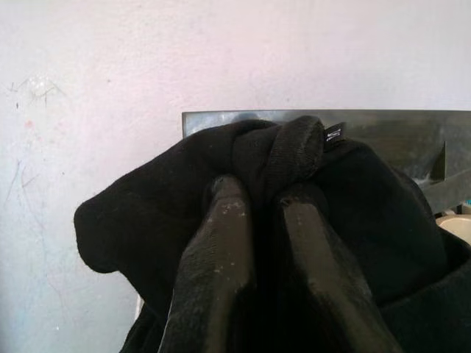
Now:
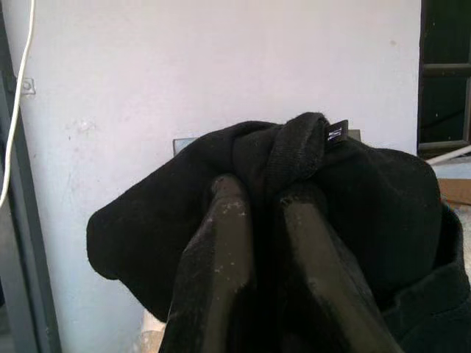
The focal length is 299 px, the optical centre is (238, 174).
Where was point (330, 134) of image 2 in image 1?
on the gripper
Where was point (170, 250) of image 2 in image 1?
on the gripper
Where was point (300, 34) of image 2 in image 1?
out of view
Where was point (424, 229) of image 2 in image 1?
on the gripper
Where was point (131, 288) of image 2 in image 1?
on the gripper
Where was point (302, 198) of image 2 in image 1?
on the gripper
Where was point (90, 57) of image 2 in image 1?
out of view
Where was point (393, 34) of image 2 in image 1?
out of view
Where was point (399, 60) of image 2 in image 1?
out of view
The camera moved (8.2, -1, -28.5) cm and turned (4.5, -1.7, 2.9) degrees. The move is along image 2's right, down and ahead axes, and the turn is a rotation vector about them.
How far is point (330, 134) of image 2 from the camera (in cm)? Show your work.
In image 1: it moves with the camera, so can't triangulate
Depth by eye ~ 9.8 cm
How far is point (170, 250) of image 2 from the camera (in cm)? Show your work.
In image 1: it moves with the camera, so can't triangulate
Depth by eye ~ 10.3 cm
